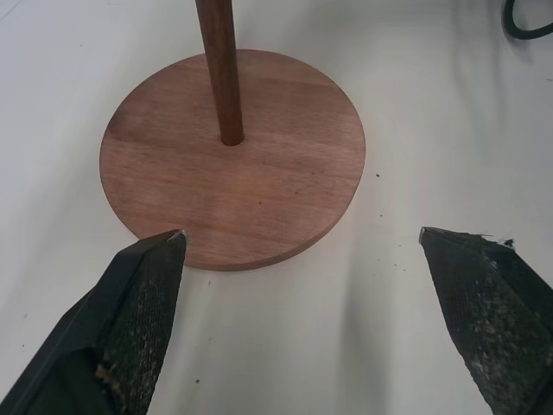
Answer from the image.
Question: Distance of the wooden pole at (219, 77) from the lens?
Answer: 139 mm

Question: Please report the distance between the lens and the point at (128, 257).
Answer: 75 mm

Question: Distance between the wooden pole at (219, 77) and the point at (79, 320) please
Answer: 109 mm

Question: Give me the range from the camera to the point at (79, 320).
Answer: 61 mm

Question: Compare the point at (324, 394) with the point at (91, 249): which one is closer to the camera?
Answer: The point at (324, 394)

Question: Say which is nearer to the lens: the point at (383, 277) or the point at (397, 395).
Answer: The point at (397, 395)

